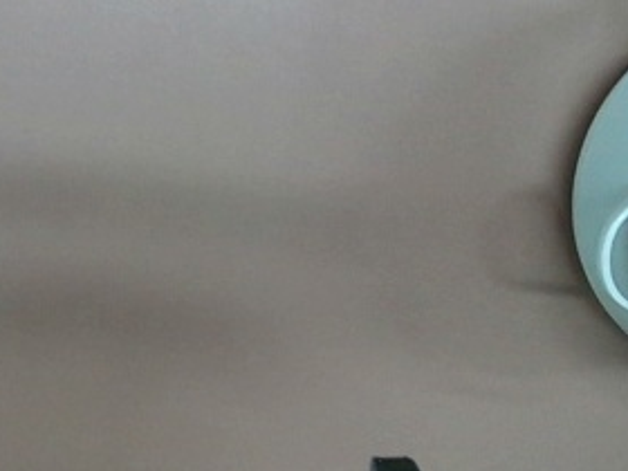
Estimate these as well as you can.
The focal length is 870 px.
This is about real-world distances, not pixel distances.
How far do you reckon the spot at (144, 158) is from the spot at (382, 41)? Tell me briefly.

Close to 17.5 cm.

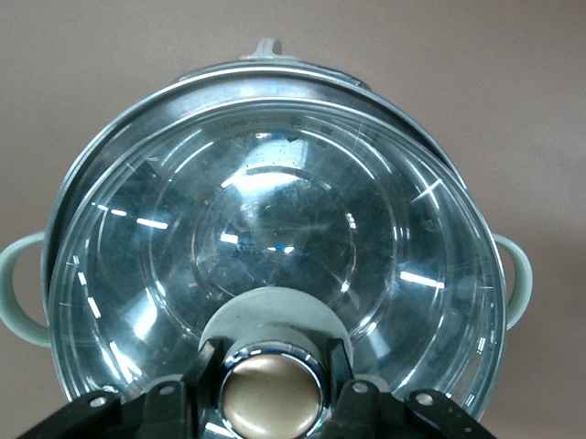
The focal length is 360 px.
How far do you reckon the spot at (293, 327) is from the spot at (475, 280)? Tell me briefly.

Close to 10.6 cm.

